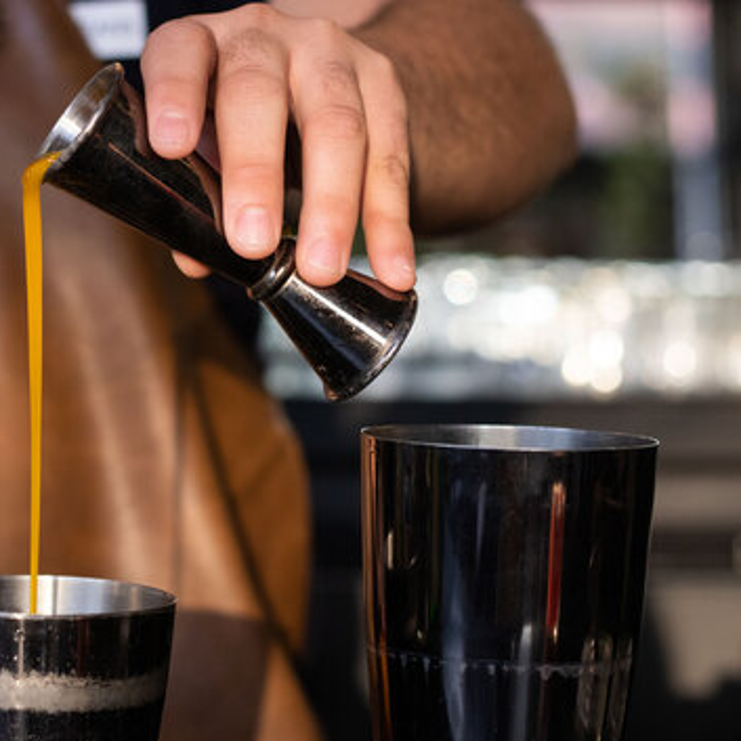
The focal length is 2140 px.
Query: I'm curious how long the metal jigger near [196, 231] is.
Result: 11.8 cm.
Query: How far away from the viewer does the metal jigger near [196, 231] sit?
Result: 62.4 cm.
